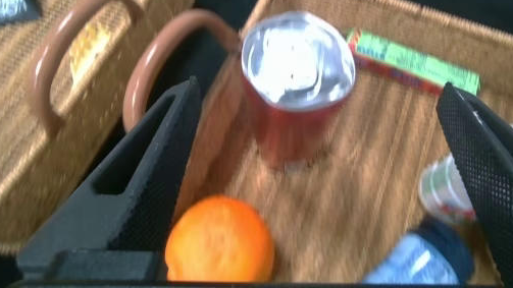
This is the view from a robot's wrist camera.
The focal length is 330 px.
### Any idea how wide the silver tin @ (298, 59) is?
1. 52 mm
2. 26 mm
1. 52 mm

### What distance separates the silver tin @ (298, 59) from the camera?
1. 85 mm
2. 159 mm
2. 159 mm

